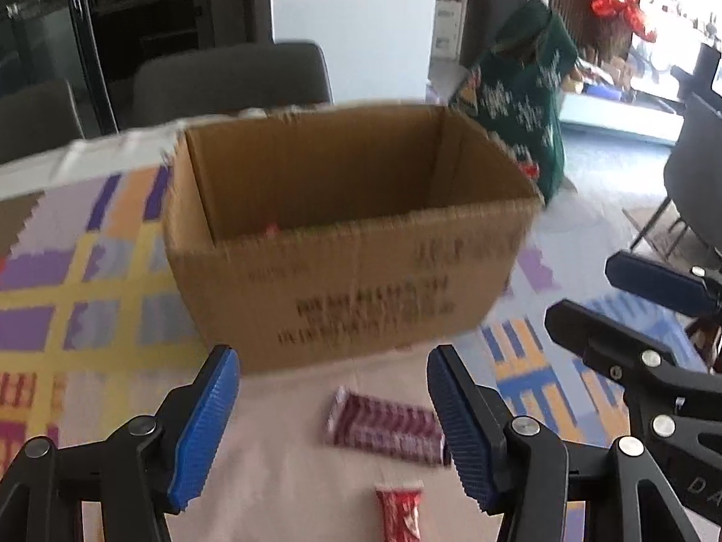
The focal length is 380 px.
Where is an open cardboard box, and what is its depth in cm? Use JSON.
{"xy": [355, 229], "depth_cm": 19.5}
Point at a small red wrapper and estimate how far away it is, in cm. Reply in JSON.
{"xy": [399, 524], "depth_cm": 19.6}
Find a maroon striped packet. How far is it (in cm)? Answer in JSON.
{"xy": [381, 428], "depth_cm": 25.5}
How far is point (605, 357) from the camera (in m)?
0.092
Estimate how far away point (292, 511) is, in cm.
21.7
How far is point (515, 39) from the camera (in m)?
0.347
